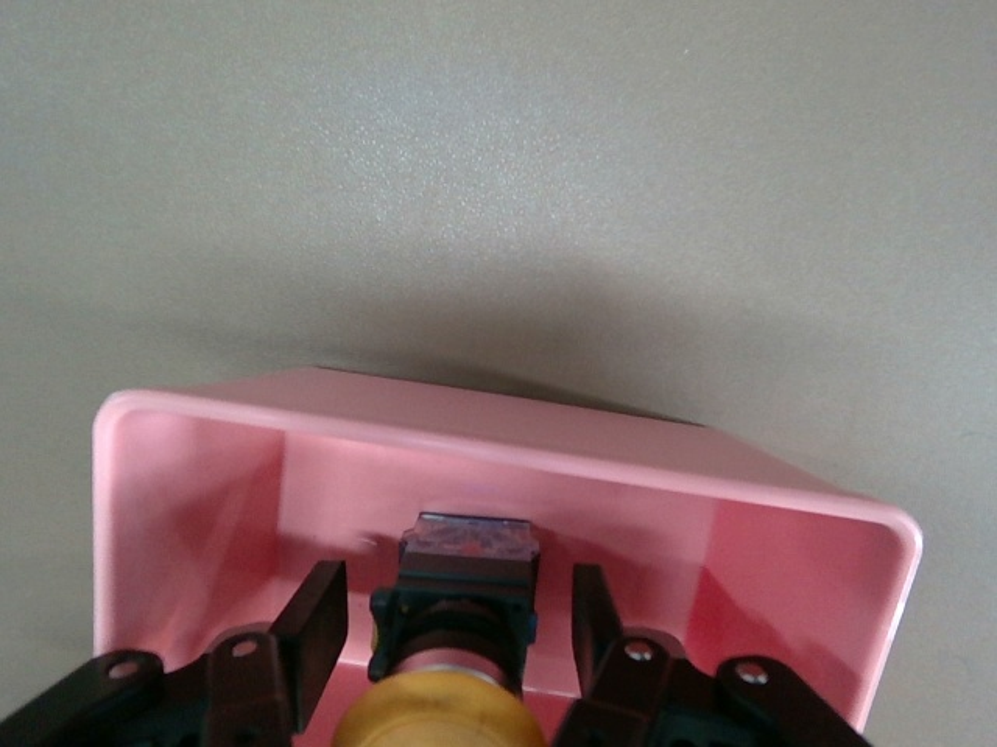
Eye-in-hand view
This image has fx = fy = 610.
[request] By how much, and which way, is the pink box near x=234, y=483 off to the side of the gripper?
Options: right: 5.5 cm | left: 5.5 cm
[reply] left: 5.5 cm
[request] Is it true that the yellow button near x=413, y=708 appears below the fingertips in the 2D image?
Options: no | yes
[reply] yes
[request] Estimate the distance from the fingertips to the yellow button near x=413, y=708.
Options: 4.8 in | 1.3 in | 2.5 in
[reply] 2.5 in
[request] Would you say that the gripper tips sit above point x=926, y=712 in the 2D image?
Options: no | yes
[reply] yes
